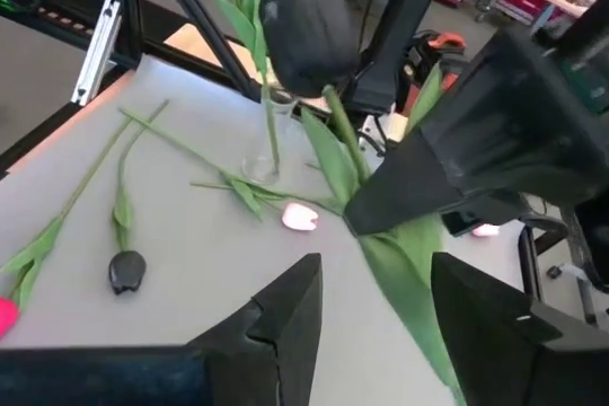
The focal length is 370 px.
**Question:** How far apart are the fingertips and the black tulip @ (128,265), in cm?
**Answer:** Distance is 35.8 cm.

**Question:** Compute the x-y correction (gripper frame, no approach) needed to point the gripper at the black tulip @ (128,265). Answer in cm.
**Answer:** Move 23.3 cm to the left and 13.6 cm down.

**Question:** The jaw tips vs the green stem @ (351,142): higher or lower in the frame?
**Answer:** The jaw tips are lower in the frame.

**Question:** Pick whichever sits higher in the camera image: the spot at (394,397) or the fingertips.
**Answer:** In the camera image, the fingertips appear higher than the spot at (394,397).

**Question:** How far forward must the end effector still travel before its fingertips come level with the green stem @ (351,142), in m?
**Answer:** Approx. 0.049 m.

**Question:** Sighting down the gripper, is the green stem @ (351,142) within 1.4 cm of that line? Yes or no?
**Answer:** no

